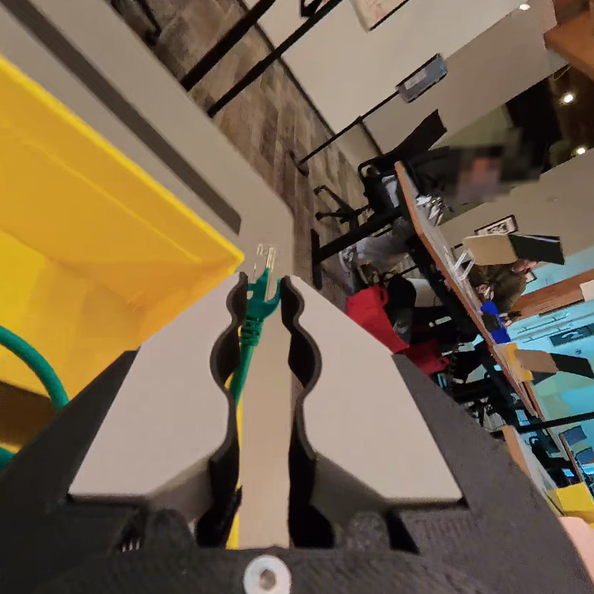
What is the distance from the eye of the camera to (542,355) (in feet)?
10.129

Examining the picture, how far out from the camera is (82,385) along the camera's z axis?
24.6 cm

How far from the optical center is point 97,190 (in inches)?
9.20

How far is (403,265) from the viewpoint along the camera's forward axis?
3.591m

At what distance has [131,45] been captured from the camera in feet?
1.624

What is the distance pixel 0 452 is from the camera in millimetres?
111

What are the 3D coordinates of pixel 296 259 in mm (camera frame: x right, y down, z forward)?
(-16, -220, 2412)

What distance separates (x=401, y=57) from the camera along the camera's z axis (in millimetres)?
4241

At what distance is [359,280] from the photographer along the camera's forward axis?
3374 mm

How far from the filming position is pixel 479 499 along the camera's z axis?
0.212 feet

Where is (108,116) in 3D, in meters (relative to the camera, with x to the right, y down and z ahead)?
(-0.197, -0.185, 0.396)

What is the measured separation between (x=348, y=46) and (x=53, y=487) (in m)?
4.845

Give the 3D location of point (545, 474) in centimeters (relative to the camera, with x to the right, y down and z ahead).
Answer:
(95.2, 69.4, 154.2)
